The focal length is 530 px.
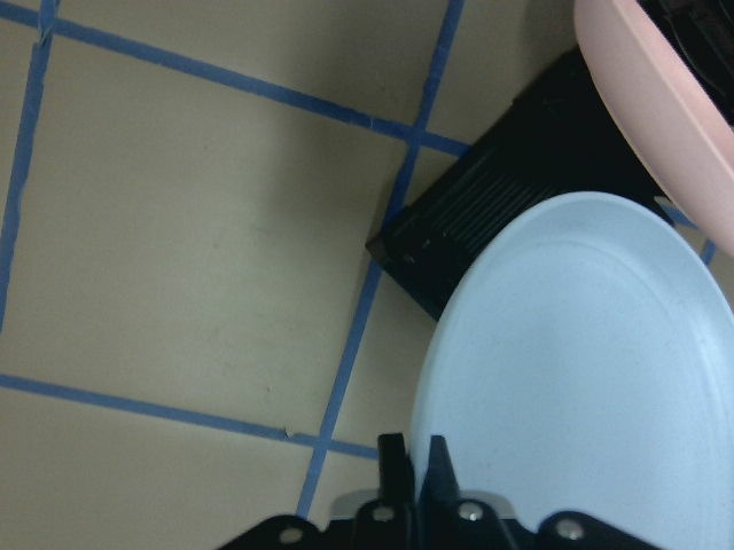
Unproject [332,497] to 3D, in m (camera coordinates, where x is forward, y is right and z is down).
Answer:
(0.410, -0.029, 0.170)

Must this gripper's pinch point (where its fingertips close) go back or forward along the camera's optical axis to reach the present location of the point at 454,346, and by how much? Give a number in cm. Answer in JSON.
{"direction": "forward", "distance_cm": 3.1}

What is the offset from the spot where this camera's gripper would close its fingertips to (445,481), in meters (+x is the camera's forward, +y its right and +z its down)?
(-0.031, 0.006, -0.008)

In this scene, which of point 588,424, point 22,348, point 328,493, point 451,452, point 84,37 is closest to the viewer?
point 451,452

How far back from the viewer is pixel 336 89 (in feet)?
1.137

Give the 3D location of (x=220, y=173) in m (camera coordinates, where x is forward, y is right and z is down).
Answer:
(0.349, -0.098, -0.068)

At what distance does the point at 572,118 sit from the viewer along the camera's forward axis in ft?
1.140

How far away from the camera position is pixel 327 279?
0.372 meters

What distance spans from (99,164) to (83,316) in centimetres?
10.3

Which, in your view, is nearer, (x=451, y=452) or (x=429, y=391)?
(x=429, y=391)

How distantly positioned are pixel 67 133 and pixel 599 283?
0.320 m

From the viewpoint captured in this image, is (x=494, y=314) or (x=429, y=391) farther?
(x=494, y=314)

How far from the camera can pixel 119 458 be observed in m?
0.382

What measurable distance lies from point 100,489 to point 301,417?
154mm

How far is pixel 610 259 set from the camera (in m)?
0.220

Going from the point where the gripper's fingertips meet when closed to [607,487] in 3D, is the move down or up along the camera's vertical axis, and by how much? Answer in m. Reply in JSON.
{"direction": "down", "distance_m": 0.030}

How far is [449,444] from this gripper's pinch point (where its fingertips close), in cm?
3.0

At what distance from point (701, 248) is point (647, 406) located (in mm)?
226

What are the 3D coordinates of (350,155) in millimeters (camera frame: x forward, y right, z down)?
(356, -13, -82)

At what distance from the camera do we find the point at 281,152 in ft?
1.151

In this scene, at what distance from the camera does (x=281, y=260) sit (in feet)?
1.200

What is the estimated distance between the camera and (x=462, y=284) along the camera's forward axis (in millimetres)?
182

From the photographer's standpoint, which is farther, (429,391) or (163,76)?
(163,76)

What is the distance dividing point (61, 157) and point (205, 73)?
106 mm

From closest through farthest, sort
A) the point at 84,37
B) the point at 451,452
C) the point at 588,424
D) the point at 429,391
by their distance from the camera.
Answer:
the point at 429,391 → the point at 451,452 → the point at 588,424 → the point at 84,37

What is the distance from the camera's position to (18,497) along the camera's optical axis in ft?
1.247

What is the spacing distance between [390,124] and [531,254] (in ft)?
0.605
